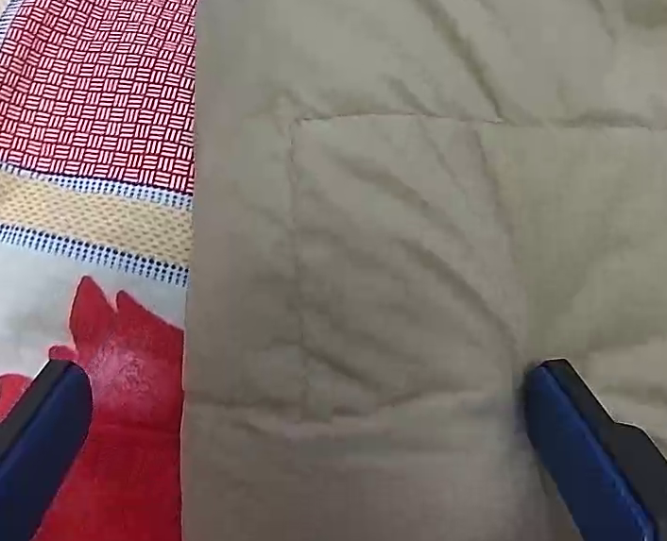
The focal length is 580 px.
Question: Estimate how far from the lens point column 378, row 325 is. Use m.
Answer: roughly 0.108 m

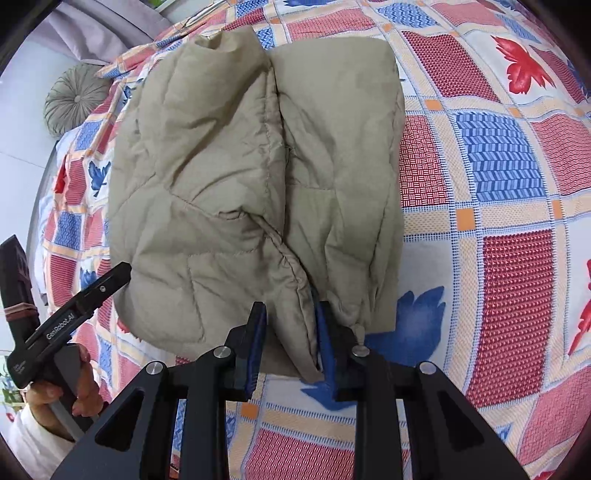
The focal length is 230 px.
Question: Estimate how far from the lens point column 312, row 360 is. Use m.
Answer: roughly 0.108 m

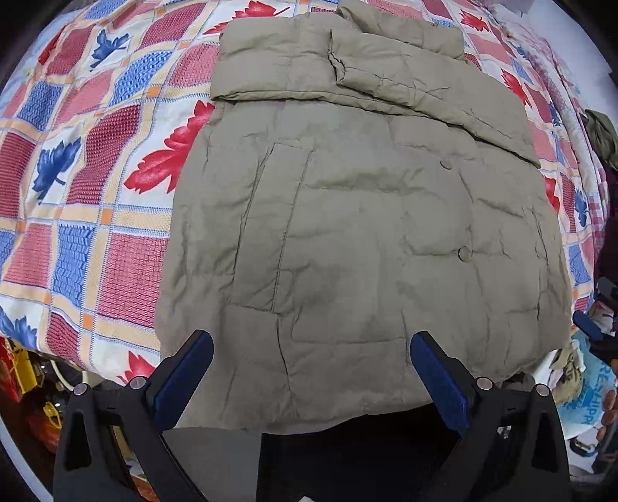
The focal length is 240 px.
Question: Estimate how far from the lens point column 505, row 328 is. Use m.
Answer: roughly 0.193 m

